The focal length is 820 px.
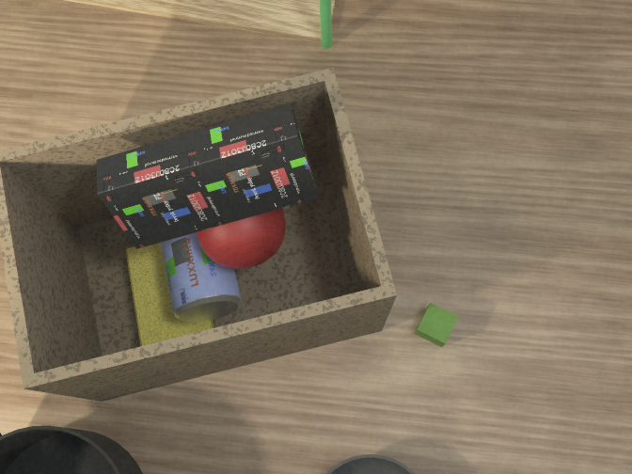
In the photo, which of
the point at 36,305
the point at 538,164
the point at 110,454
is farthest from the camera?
the point at 538,164

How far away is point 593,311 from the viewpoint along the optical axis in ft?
2.81

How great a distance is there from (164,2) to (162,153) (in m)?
0.35

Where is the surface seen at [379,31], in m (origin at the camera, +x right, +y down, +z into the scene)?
(0.072, -0.234, 0.938)

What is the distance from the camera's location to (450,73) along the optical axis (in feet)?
3.03

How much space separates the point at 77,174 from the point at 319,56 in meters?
0.33

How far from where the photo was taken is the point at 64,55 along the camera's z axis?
941mm

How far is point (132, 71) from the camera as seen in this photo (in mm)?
934

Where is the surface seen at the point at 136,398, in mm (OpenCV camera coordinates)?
(-186, 167, 846)

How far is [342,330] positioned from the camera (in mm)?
773

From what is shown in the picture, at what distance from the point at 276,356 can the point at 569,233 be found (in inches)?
13.24

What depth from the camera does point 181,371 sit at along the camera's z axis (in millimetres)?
765

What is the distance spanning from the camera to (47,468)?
82.7cm

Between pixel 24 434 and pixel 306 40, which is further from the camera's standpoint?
pixel 306 40

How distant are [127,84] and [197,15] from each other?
112mm

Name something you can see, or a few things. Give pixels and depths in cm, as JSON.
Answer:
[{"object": "cube", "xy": [436, 324], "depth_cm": 82.6}, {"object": "box", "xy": [208, 177], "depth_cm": 65.7}]

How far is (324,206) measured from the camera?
88.7 centimetres

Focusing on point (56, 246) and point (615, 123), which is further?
point (615, 123)
